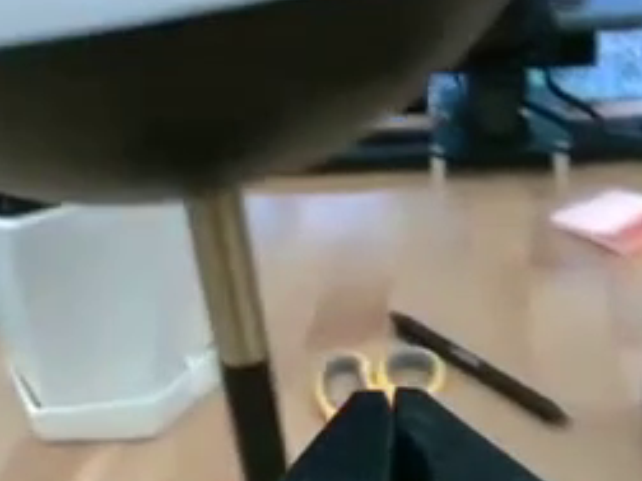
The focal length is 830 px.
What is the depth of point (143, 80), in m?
0.124
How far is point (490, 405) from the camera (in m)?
0.446
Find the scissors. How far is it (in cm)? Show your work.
Position in the image: (411, 367)
Edges: (316, 388), (438, 361)
Size in the image = √((438 - 316)² + (388 - 361)²) = 125 px
Physical size ≈ 7.4 cm
Depth = focal length × physical size / size in the image = 830 × 7.4 / 125 = 49.1 cm
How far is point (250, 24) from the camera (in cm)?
12.0
